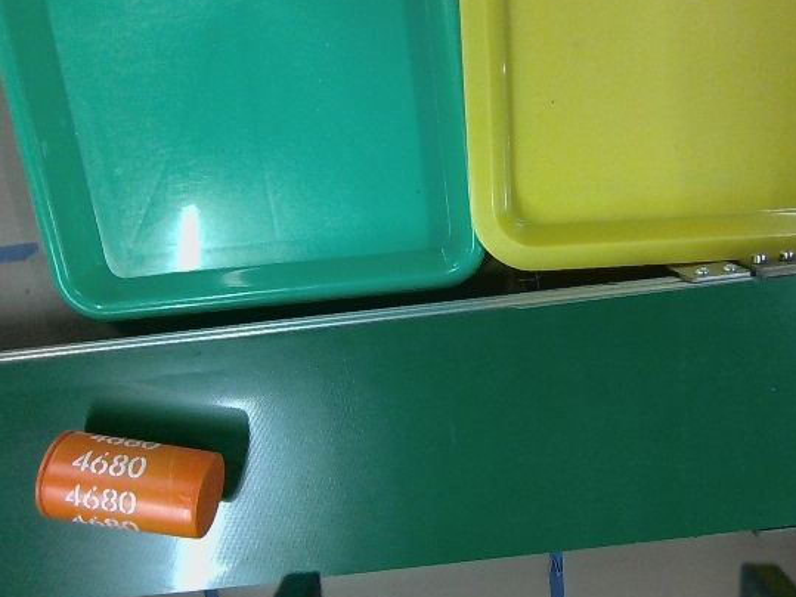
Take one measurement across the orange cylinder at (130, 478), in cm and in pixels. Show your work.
Real size: about 4.5 cm
Endpoints: (123, 527), (136, 441)
Size in pixels = sqrt((136 - 123)^2 + (527 - 441)^2) = 87 px
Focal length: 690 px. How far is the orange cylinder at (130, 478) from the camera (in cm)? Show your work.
Distance from the camera = focal length * real size / size in pixels = 690 * 4.5 / 87 = 35.7 cm
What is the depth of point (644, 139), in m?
0.404
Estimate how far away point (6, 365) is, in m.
0.365
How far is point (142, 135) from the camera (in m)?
0.397
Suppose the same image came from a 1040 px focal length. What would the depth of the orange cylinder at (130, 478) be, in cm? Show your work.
Distance from the camera = focal length * real size / size in pixels = 1040 * 4.5 / 87 = 53.8 cm
